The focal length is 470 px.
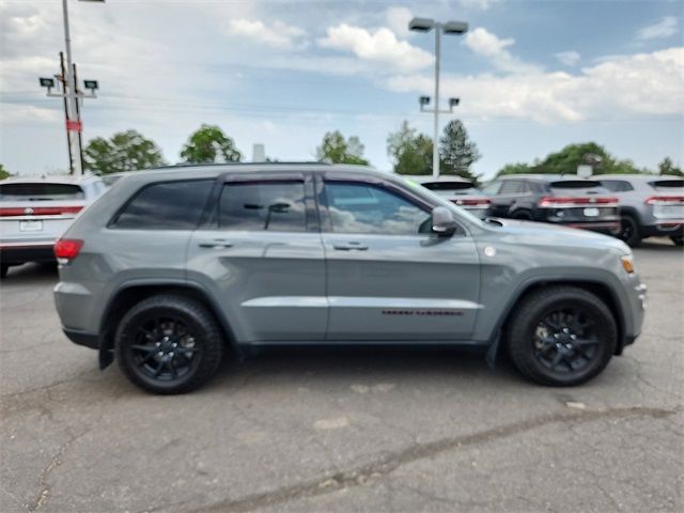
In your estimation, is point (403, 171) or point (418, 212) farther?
point (403, 171)

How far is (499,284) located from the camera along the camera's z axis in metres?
3.47

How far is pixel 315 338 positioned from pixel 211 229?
3.71 feet

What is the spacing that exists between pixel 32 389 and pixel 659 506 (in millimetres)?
4256

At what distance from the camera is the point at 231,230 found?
347cm

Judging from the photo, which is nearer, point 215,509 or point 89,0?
point 215,509

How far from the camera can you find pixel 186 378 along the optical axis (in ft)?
11.4

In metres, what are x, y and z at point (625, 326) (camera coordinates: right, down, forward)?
(2.15, 0.53, 3.54)

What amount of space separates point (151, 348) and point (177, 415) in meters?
0.57

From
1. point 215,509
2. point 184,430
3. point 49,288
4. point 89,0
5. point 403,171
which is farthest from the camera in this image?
point 403,171

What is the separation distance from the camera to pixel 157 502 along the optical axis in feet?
7.78

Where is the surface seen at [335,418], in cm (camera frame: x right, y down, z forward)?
(-5, 110, 317)

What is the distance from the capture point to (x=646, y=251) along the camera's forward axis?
1038cm

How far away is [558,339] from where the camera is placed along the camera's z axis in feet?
11.7

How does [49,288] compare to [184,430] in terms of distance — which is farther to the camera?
[49,288]

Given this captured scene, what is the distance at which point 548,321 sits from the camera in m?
3.57

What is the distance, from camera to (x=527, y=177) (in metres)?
10.6

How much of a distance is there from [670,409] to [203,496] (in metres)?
3.10

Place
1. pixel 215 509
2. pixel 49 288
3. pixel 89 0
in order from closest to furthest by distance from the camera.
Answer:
pixel 215 509, pixel 49 288, pixel 89 0

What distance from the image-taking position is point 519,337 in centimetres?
349

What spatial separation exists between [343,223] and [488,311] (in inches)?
49.8

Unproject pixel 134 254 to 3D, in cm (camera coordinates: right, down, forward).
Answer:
(-151, -1, 340)

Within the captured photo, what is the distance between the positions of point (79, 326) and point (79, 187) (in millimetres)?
4841
